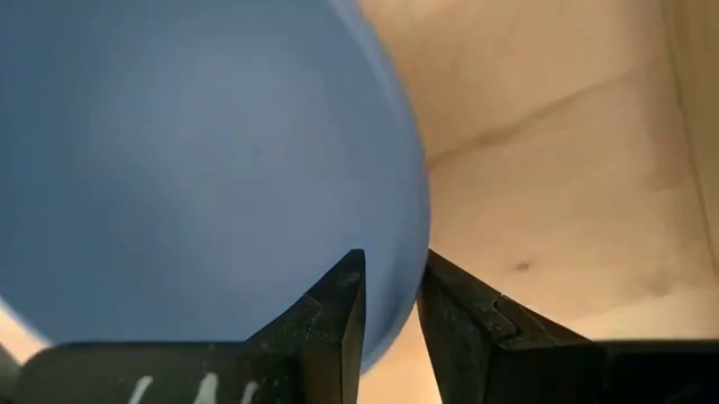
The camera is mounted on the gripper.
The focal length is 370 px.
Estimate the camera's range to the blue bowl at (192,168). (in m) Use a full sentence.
From the lens, the blue bowl at (192,168) is about 0.163 m away.

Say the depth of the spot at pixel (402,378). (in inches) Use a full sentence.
From where the picture was taken, the spot at pixel (402,378) is about 7.5 in away.

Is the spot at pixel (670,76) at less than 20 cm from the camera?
yes

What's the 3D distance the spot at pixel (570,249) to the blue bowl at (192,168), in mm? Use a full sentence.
The real-world distance between the spot at pixel (570,249) and the blue bowl at (192,168) is approximately 165 mm.

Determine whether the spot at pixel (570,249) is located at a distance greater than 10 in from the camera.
no

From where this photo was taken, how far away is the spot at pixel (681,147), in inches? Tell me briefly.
The depth of the spot at pixel (681,147) is 4.9 in.

